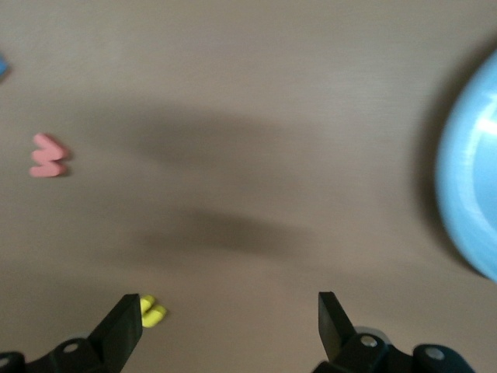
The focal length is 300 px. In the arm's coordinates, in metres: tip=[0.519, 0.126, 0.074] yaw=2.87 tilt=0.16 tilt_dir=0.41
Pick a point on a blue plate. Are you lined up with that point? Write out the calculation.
Blue plate: pixel (467, 162)
Where the gripper would land: (248, 240)
Gap right in the image ≈ 0.152 m
Gap up in the image ≈ 0.064 m
Image right, in the arm's axes = (cos(yaw), sin(yaw)) = (cos(2.87), sin(2.87)) = (-0.963, 0.268)
Image up, in the arm's axes = (-sin(yaw), cos(yaw)) = (-0.268, -0.963)
Move = gap right × image right + gap up × image up = 0.152 × (-0.963, 0.268) + 0.064 × (-0.268, -0.963) = (-0.164, -0.021) m
Goal = tip + move = (0.519, 0.126) + (-0.164, -0.021) = (0.355, 0.105) m
Distance to move = √((-0.164)² + (-0.021)²) = 0.165 m
Lined up (within 0.02 m)? 0.165 ≥ 0.02, so no
